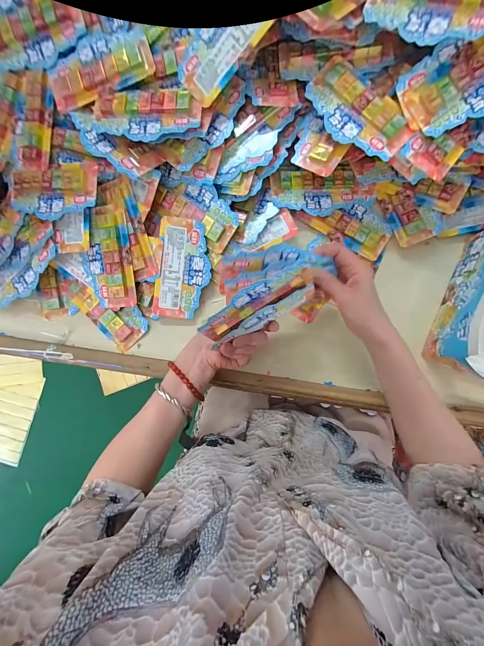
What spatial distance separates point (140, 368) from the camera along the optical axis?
43.1cm

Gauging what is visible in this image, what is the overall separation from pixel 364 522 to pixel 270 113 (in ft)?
1.575

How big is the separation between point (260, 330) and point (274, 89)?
0.319 meters

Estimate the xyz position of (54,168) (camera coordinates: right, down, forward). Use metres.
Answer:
(-0.263, -0.216, 0.395)

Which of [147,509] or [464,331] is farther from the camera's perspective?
[464,331]

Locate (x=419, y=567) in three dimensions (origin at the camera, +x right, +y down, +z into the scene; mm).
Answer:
(113, 156, 179)

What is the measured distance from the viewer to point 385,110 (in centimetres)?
35.1

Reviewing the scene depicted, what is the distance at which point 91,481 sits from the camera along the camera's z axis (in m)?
0.316

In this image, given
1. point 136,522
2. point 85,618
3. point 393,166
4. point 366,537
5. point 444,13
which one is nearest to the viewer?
point 85,618

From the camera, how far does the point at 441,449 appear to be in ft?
1.031

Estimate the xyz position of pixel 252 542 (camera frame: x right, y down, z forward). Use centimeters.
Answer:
(0.7, 15.0, 19.2)

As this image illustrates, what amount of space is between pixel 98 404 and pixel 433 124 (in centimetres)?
116.4

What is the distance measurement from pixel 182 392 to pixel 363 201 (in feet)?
1.316

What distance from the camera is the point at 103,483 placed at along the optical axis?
31.4 centimetres

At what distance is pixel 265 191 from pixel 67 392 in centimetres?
101.2

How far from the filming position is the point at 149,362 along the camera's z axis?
43.5 cm

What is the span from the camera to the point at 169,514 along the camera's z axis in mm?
244

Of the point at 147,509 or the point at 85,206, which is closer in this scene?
the point at 147,509

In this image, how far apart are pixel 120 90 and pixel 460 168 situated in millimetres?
485

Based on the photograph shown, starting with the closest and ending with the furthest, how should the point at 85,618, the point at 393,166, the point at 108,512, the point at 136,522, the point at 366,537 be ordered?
1. the point at 85,618
2. the point at 366,537
3. the point at 136,522
4. the point at 108,512
5. the point at 393,166

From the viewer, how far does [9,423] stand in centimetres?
106.1

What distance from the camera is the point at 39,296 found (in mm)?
439

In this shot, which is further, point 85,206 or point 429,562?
point 85,206
